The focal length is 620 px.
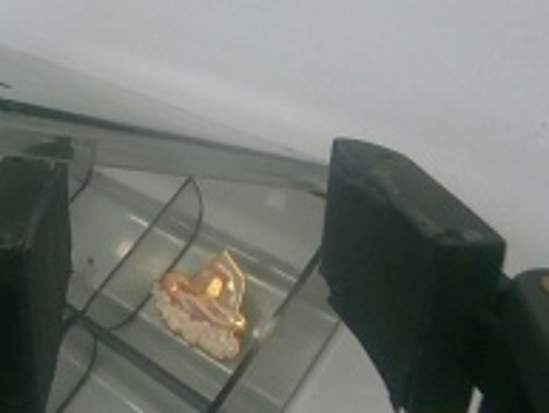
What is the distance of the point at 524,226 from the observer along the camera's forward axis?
208mm

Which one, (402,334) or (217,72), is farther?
(217,72)

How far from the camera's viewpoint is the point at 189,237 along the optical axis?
223 millimetres

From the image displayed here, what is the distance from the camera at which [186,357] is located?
0.645 feet

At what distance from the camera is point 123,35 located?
11.93 inches

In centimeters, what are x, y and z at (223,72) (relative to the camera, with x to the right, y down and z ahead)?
(-2.3, -5.9, 27.3)

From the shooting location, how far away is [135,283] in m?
0.215

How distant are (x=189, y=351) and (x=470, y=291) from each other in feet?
0.444

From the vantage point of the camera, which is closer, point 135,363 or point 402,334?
point 402,334

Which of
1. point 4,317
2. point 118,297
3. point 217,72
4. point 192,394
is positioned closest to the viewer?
point 4,317

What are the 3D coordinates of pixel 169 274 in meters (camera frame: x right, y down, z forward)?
(-0.036, 0.023, 0.206)

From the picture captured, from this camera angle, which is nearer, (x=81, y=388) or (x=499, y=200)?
(x=81, y=388)

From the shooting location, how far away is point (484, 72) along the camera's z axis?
0.810 ft

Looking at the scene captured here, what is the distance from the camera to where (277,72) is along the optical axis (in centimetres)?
26.7

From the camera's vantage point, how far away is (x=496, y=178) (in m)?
0.220

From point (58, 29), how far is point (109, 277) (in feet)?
0.548

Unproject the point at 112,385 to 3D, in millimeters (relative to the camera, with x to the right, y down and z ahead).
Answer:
(-52, 58, 194)

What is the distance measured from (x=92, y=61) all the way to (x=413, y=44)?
0.148 meters

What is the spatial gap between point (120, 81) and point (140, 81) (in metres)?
0.010

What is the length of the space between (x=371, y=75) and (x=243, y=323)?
0.118m

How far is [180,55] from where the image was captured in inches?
11.25

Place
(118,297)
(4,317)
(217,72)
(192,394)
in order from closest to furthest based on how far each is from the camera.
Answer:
(4,317), (192,394), (118,297), (217,72)

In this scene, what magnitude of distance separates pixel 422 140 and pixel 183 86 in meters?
0.104
